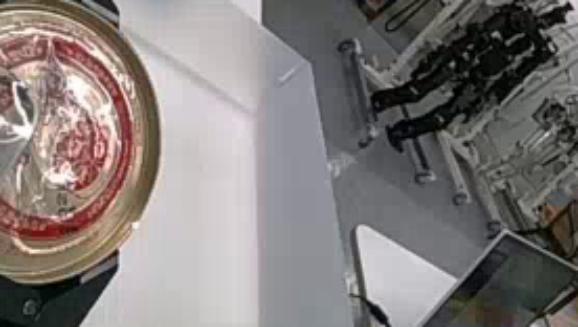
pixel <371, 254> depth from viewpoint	0.780 m
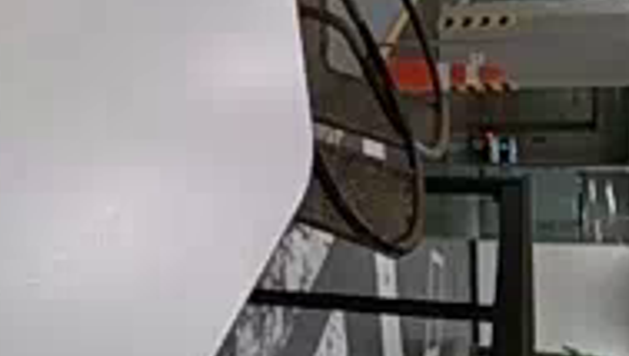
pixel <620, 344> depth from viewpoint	8.351 m
